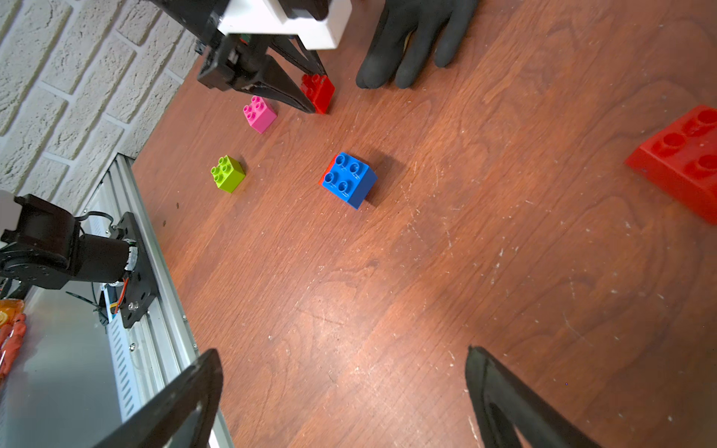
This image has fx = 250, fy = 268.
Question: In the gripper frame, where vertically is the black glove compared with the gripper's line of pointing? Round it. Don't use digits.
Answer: Up: fourteen centimetres

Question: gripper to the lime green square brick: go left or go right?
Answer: Left

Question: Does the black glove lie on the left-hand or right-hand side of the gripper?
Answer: Right

